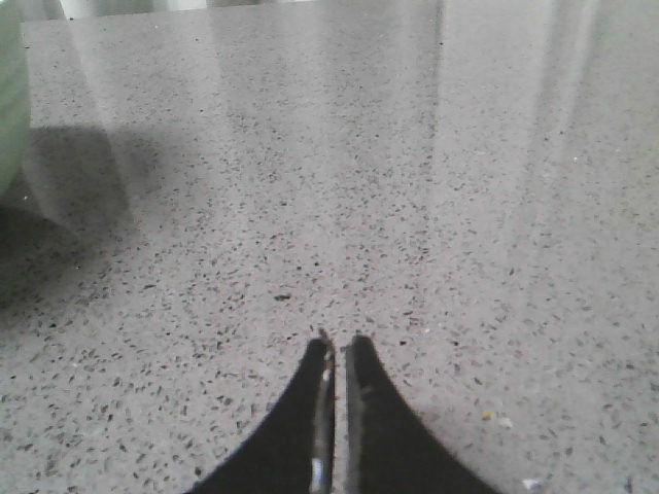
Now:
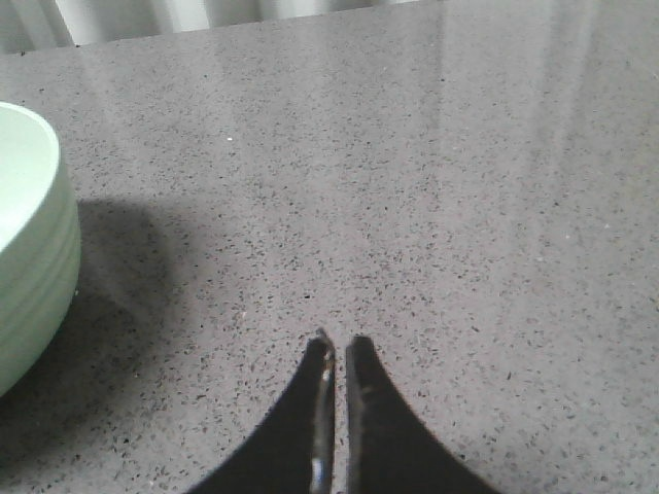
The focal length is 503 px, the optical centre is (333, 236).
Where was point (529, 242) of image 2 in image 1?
[534, 162]
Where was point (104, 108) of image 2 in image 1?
[88, 60]
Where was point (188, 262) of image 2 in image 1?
[155, 175]
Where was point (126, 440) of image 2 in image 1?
[52, 325]
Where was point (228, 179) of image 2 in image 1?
[208, 112]
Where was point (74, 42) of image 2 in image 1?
[67, 16]
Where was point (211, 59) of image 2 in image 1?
[205, 28]
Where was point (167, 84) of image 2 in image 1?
[156, 45]
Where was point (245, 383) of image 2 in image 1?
[203, 275]
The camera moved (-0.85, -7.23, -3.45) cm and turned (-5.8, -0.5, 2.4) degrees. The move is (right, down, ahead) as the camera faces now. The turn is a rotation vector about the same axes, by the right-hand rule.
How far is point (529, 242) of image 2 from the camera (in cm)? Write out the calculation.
Same point in image 1: (534, 162)
Lens distortion: small
Without the rotation = (534, 162) rotated by (5.8, 0.5, -2.4) degrees = (539, 100)
Shift in y = 100 - 242 = -142 px
Pixels from centre = 100 - 236 = -136 px
Depth = (focal length * move down - pixels from centre * move ahead) / shift = (503 * (-7.23) - (-136) * (-3.45)) / (-142) = (-3636.69 - 469.2) / (-142) = -4105.89 / (-142) = 28.9 cm
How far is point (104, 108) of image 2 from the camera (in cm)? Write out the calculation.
Same point in image 1: (88, 60)
Lens distortion: small
Without the rotation = (88, 60) rotated by (5.8, 0.5, -2.4) degrees = (75, 12)
Shift in y = 12 - 108 = -96 px
Pixels from centre = 12 - 236 = -224 px
Depth = (focal length * move down - pixels from centre * move ahead) / shift = (503 * (-7.23) - (-224) * (-3.45)) / (-96) = (-3636.69 - 772.8) / (-96) = -4409.49 / (-96) = 45.9 cm
